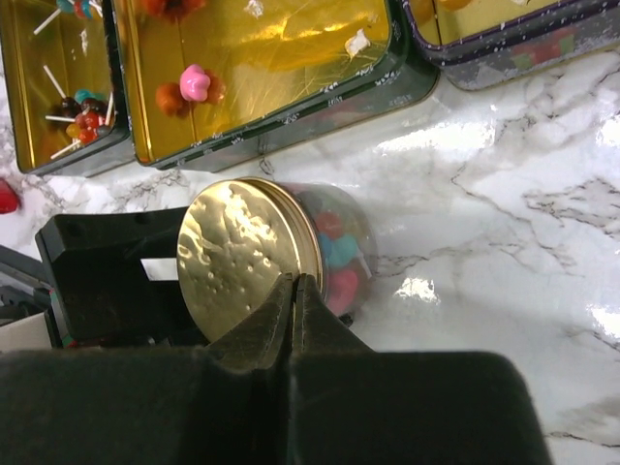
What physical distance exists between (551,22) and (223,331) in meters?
0.17

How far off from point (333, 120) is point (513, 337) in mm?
131

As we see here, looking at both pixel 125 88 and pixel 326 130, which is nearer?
pixel 326 130

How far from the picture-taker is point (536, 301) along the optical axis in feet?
0.53

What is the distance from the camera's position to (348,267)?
0.18 metres

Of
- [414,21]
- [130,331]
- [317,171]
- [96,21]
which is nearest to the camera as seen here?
[414,21]

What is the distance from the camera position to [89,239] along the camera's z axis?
0.18 metres

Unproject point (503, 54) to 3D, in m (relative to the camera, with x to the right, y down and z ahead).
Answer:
(0.065, -0.061, 0.128)

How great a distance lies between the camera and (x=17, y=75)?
0.33 m

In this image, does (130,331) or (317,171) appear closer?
(130,331)

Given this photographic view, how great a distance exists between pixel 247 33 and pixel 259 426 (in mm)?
237

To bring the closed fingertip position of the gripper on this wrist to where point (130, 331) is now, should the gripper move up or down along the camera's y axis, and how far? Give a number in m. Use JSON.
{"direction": "down", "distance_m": 0.029}

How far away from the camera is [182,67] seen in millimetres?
269

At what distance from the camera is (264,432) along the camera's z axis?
0.06m

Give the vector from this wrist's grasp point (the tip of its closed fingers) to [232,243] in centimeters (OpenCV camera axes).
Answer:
(-3.0, -1.6, 2.2)

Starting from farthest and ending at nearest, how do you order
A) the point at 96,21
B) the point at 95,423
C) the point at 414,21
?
1. the point at 96,21
2. the point at 414,21
3. the point at 95,423

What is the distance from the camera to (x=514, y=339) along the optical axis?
0.17m

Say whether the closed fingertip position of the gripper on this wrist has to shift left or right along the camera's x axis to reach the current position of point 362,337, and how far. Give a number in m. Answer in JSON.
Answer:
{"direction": "right", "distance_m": 0.034}

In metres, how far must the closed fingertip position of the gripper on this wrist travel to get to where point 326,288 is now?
0.02

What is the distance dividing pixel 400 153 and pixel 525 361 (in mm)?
112

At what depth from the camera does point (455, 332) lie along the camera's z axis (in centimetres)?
18.3

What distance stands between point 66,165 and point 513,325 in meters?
0.33

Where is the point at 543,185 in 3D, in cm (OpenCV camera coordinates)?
(9.6, -2.0, 15.7)

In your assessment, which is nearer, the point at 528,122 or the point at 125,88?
the point at 528,122

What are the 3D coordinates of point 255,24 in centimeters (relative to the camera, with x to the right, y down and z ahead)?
(-3.5, -12.8, 23.1)

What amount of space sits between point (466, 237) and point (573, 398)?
0.08 meters

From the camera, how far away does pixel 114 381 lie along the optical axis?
32mm
